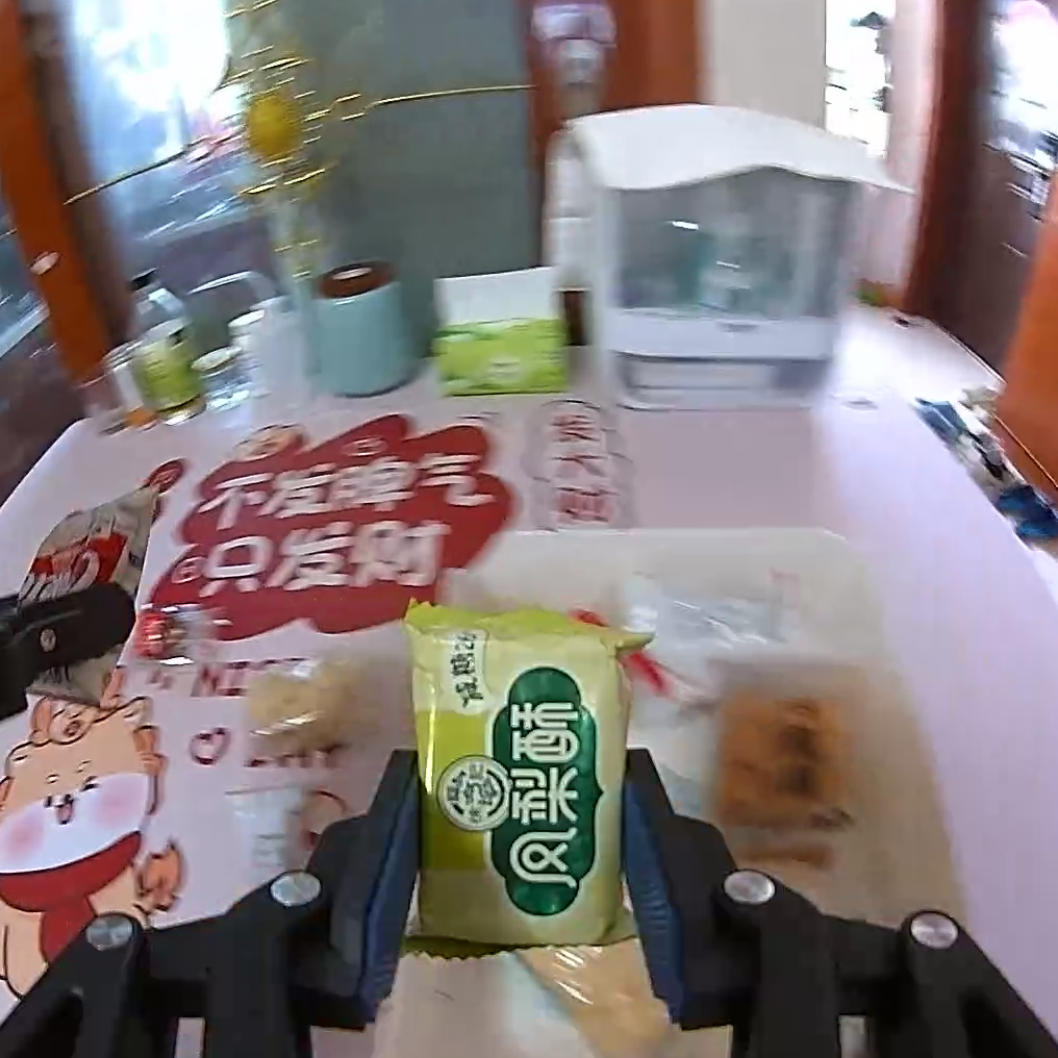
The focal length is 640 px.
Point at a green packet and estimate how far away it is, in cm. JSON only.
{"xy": [519, 700], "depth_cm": 10.6}
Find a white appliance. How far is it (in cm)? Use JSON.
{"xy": [727, 220], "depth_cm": 46.8}
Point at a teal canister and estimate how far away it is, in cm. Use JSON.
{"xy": [362, 343], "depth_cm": 62.4}
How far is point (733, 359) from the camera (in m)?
0.55
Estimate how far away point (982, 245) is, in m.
1.97
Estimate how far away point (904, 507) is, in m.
0.49
